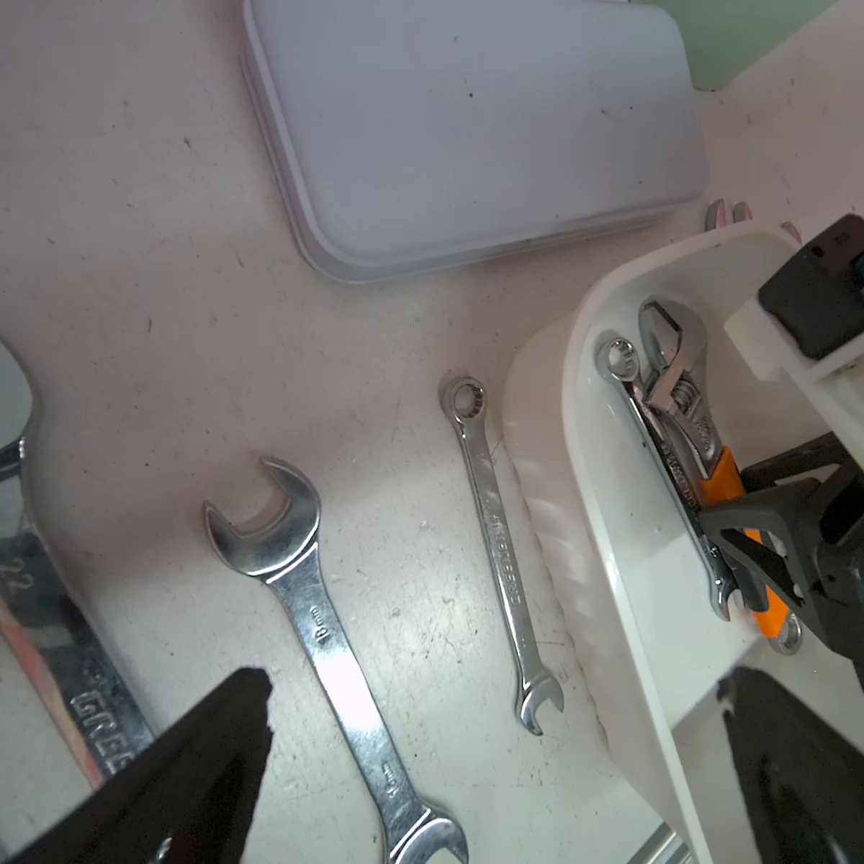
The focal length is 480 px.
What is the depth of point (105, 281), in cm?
14.8
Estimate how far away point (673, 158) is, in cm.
23.1
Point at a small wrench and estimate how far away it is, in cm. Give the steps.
Position in the image: (464, 394)
Endpoints: (461, 378), (539, 704)
Span in the image = sqrt((539 - 461)^2 + (704 - 378)^2) = 335 px
True span ≈ 13.9 cm
Distance = focal length * true span / span in the image = 480 * 13.9 / 335 = 19.9 cm
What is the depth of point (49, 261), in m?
0.142
